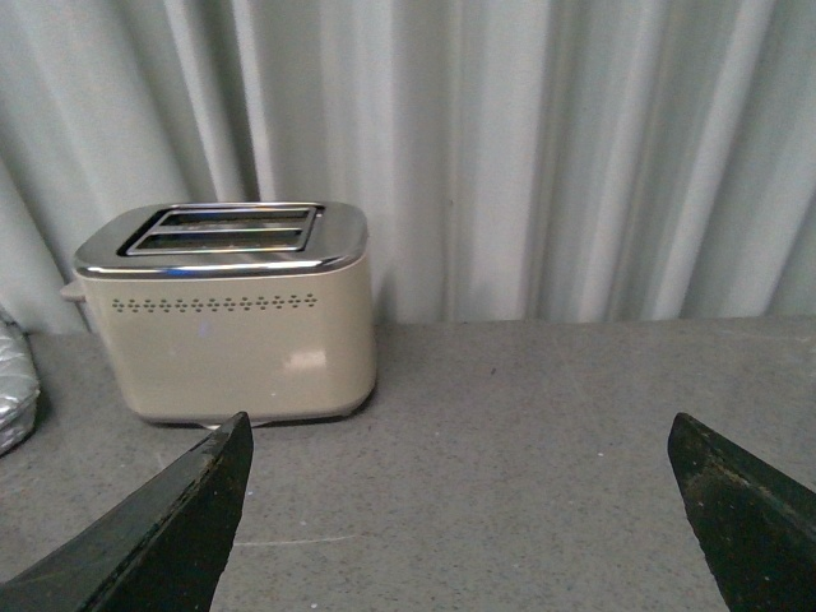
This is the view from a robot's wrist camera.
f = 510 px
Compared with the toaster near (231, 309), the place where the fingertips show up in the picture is lower.
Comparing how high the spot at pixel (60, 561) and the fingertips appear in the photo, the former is lower.
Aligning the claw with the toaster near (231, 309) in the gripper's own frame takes 0.158 m left and 0.141 m down.
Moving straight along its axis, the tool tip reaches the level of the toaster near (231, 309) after 0.293 m.
